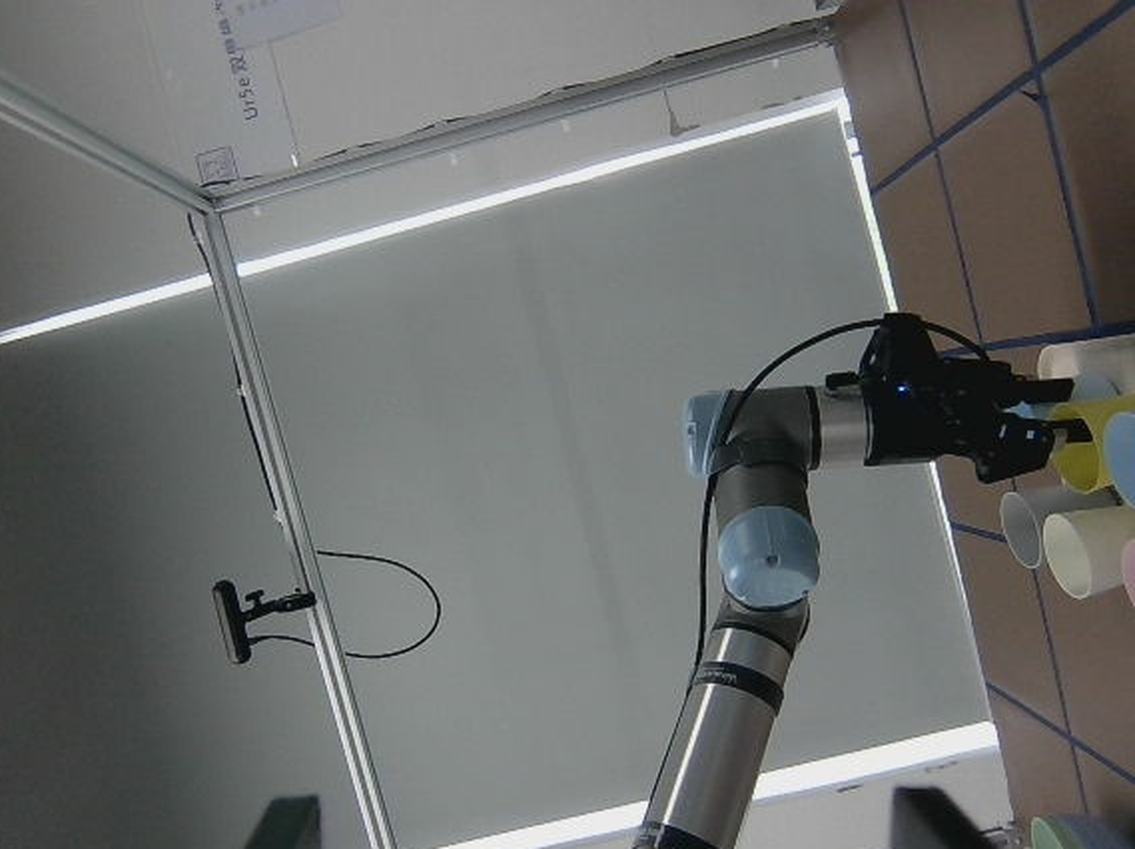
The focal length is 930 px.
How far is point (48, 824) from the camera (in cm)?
269.9
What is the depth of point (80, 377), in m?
2.603
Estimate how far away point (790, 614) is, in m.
0.794
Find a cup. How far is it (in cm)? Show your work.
Pixel: (1084, 543)
Edge pixels: (1102, 508), (1111, 587)
Span in the image = sqrt((1111 - 1102)^2 + (587 - 508)^2) = 80 px
Physical span ≈ 6.8 cm
Distance = focal length * physical span / span in the image = 930 * 6.8 / 80 = 79.0 cm
